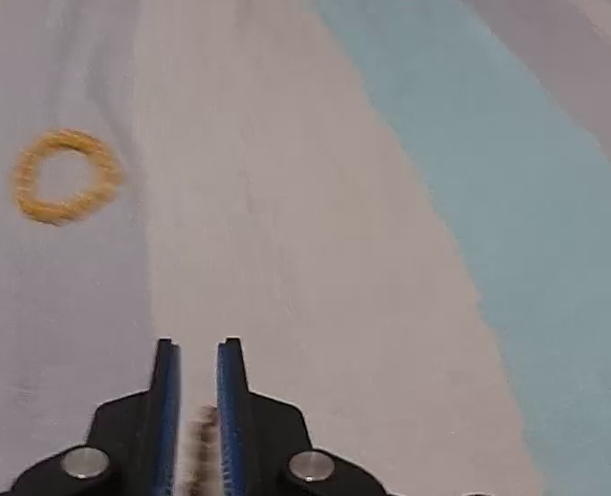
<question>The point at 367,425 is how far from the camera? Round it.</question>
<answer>21 centimetres</answer>
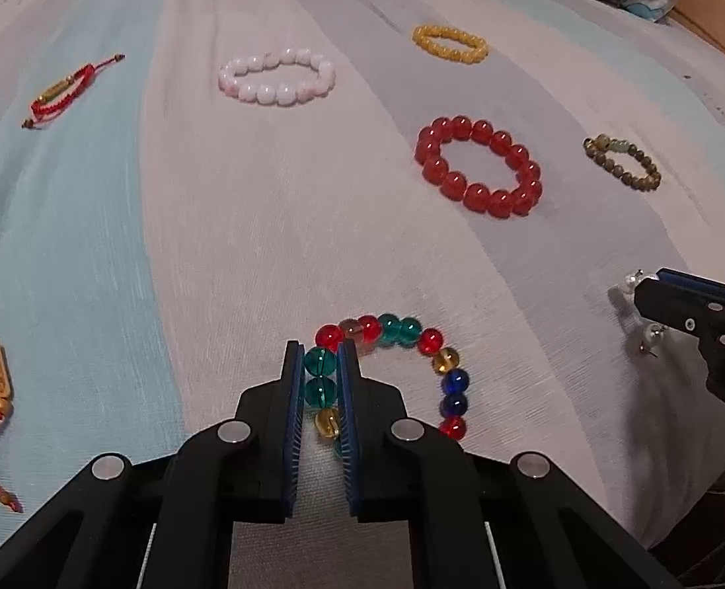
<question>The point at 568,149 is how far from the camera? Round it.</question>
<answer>24 centimetres</answer>
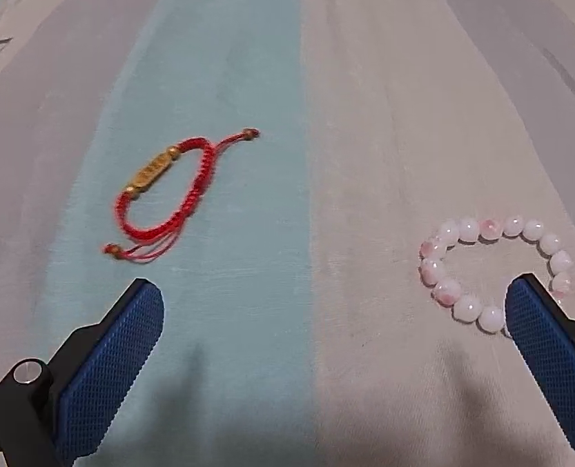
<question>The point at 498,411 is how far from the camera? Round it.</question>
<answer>15 centimetres</answer>
